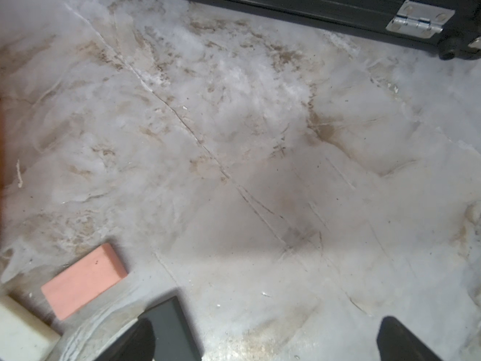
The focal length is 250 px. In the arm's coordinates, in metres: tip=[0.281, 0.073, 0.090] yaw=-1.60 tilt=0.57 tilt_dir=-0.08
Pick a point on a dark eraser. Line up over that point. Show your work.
Dark eraser: at (177, 353)
Spot straight below the gripper: (265, 281)
Gap right in the image ≈ -0.057 m
Gap up in the image ≈ -0.040 m
Image right, in the arm's axes = (cos(yaw), sin(yaw)) = (cos(-1.60), sin(-1.60)) = (-0.029, -1.000)
Image up, in the arm's axes = (-sin(yaw), cos(yaw)) = (1.000, -0.029)
Move = gap right × image right + gap up × image up = -0.057 × (-0.029, -1.000) + (-0.040) × (1.000, -0.029) = (-0.038, 0.058) m
New position = tip + move = (0.281, 0.073) + (-0.038, 0.058) = (0.243, 0.131) m
Length of the move = √((-0.038)² + 0.058²) = 0.069 m
Already lined up (within 0.02 m)? 0.069 ≥ 0.02, so no
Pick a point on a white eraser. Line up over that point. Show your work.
White eraser: at (9, 331)
Spot straight below the gripper: (265, 281)
Gap right in the image ≈ -0.159 m
Gap up in the image ≈ -0.025 m
Image right, in the arm's axes = (cos(yaw), sin(yaw)) = (cos(-1.60), sin(-1.60)) = (-0.029, -1.000)
Image up, in the arm's axes = (-sin(yaw), cos(yaw)) = (1.000, -0.029)
Move = gap right × image right + gap up × image up = -0.159 × (-0.029, -1.000) + (-0.025) × (1.000, -0.029) = (-0.020, 0.160) m
New position = tip + move = (0.281, 0.073) + (-0.020, 0.160) = (0.261, 0.233) m
Length of the move = √((-0.020)² + 0.160²) = 0.161 m
Already lined up (within 0.02 m)? 0.161 ≥ 0.02, so no
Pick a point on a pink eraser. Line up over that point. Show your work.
Pink eraser: at (96, 272)
Spot straight below the gripper: (265, 281)
Gap right in the image ≈ -0.109 m
Gap up in the image ≈ 0.009 m
Image right, in the arm's axes = (cos(yaw), sin(yaw)) = (cos(-1.60), sin(-1.60)) = (-0.029, -1.000)
Image up, in the arm's axes = (-sin(yaw), cos(yaw)) = (1.000, -0.029)
Move = gap right × image right + gap up × image up = -0.109 × (-0.029, -1.000) + 0.009 × (1.000, -0.029) = (0.012, 0.109) m
New position = tip + move = (0.281, 0.073) + (0.012, 0.109) = (0.293, 0.182) m
Length of the move = √(0.012² + 0.109²) = 0.110 m
Already lined up (within 0.02 m)? 0.110 ≥ 0.02, so no
